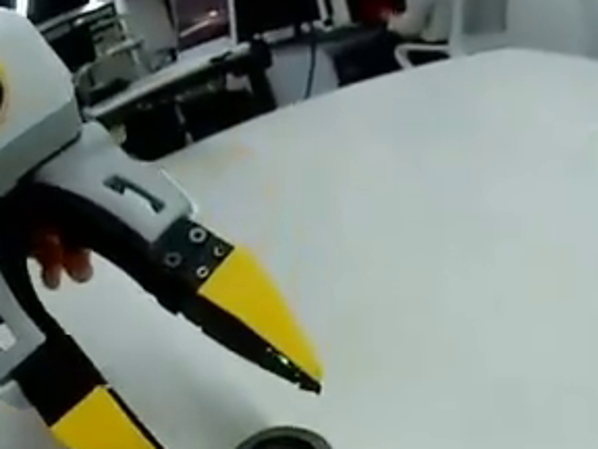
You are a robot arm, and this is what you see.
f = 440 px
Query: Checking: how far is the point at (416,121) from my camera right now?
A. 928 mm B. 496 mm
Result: B. 496 mm
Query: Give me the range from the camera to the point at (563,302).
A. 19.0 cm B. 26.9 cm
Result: A. 19.0 cm
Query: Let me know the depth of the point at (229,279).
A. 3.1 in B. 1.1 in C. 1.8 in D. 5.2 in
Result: D. 5.2 in
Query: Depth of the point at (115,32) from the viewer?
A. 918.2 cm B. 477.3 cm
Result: B. 477.3 cm
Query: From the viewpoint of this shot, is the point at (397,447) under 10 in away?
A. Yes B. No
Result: A. Yes
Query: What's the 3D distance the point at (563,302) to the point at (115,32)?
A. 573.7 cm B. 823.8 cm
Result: A. 573.7 cm
